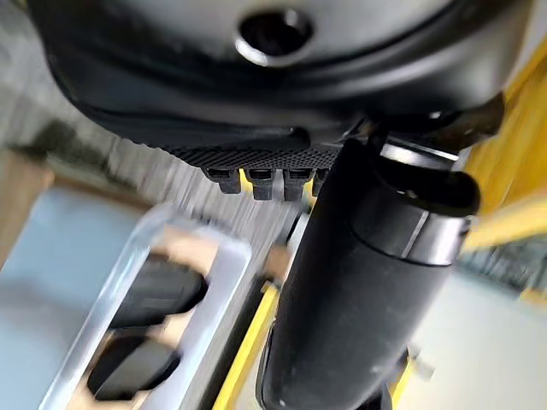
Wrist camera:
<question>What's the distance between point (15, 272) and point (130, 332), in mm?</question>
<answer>269 mm</answer>
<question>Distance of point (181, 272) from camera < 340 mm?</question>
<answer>Nope</answer>
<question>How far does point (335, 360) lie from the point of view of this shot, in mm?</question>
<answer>68 mm</answer>
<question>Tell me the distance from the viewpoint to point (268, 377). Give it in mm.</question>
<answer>87 mm</answer>
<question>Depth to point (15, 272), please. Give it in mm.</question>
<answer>512 mm</answer>
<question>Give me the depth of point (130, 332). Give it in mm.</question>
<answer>496 mm</answer>
